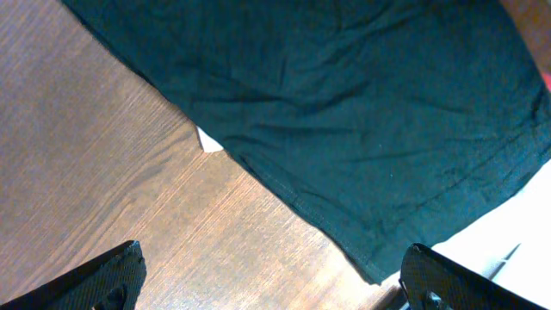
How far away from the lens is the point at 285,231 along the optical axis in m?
0.33

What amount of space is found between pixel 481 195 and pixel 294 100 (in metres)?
0.25

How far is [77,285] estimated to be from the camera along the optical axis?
0.06m

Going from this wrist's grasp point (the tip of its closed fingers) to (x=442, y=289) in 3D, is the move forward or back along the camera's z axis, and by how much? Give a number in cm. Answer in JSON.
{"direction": "back", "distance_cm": 2.1}

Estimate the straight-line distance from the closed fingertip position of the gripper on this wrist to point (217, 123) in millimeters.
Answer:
216

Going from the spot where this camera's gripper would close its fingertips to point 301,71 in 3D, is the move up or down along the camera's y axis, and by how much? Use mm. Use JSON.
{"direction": "up", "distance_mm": 122}

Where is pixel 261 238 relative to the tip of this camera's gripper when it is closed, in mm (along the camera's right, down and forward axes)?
(-13, 65, 232)

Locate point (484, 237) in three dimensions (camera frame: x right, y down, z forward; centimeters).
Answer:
(26.5, 10.5, 34.7)

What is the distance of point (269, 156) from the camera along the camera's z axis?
30.3 cm

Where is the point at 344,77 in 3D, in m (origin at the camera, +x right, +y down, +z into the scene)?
(0.077, -0.082, 0.300)

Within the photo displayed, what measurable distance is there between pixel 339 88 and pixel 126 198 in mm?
263

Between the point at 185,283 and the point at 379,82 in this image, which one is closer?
the point at 379,82

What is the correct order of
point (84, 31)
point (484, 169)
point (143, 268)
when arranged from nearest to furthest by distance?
point (143, 268) → point (84, 31) → point (484, 169)

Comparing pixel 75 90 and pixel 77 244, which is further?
pixel 77 244

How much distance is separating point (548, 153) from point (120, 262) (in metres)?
0.45

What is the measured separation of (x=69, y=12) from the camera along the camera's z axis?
10.72 inches

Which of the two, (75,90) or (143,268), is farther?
(75,90)

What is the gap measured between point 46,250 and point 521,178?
556mm

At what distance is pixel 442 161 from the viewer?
32.3 centimetres

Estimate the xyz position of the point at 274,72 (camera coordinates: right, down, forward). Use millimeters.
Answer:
(1, -85, 293)

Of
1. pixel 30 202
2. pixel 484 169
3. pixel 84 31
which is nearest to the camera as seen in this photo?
pixel 84 31

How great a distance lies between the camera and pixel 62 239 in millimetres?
307

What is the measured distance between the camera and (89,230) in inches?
12.13

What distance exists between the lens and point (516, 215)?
1.133 feet

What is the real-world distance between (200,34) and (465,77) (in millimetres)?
292

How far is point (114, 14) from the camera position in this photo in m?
0.27

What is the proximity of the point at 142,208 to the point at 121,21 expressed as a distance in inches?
7.63
